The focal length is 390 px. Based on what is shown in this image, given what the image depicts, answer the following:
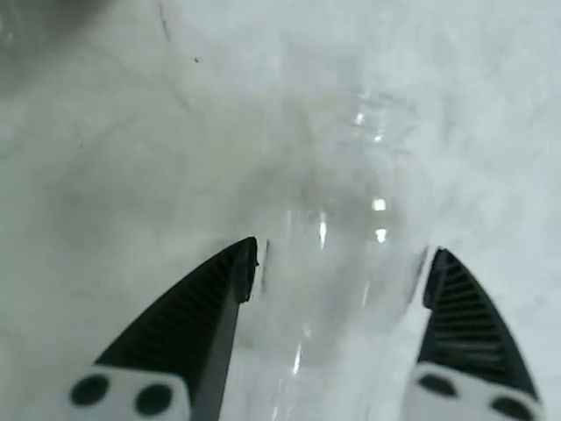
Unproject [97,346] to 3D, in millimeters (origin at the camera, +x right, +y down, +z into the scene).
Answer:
(-74, 53, 153)

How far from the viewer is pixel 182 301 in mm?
102

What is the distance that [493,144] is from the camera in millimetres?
121

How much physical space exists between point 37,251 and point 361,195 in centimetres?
11.5

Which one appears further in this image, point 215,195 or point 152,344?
point 215,195

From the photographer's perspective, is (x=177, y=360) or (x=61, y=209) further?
(x=61, y=209)

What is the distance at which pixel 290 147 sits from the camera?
12.4 centimetres

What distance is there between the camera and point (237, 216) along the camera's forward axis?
133 mm

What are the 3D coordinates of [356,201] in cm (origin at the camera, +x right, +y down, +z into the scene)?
(2.2, -0.3, 12.9)

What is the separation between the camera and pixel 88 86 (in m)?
0.121

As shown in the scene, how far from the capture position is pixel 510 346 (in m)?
0.089

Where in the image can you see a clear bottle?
[351,210]

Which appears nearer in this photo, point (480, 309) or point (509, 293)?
point (480, 309)

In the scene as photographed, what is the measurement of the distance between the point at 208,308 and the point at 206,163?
0.158 ft

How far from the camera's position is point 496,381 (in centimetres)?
8.0

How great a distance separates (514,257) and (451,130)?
4.9cm

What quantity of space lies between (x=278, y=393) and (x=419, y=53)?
0.433ft

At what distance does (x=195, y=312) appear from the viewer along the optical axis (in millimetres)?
99
